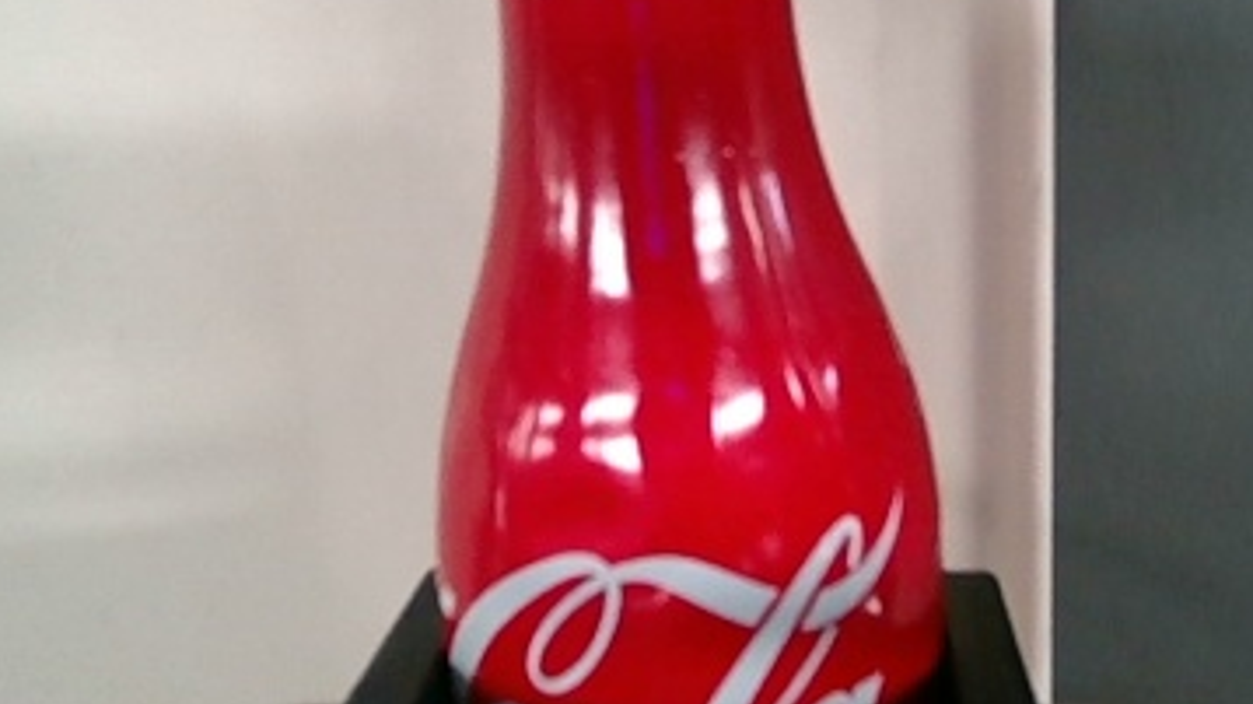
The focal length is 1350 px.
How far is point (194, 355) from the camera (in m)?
0.21
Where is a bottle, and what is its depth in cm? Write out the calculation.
Location: (687, 520)
Opposite edges: (460, 352), (897, 352)
Span in pixels = 897 − 460 = 437 px
Actual span ≈ 3.9 cm
Depth = focal length × actual span ÷ span in pixels = 1350 × 3.9 ÷ 437 = 12.0 cm
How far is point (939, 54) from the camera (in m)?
0.21
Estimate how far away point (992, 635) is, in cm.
12.9
